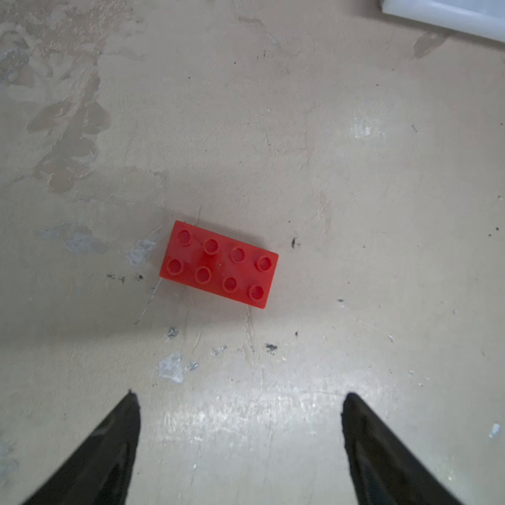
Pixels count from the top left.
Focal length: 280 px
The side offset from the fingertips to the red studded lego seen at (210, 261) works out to 0.016 meters left.
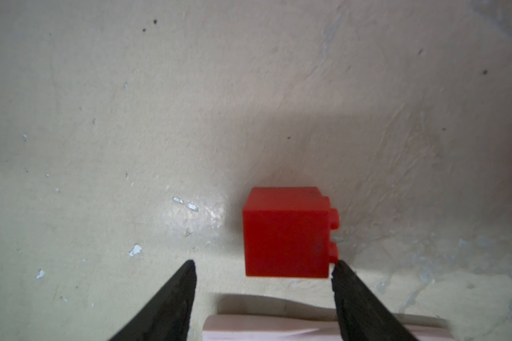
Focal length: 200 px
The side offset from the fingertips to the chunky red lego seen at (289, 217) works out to 0.012 meters right.
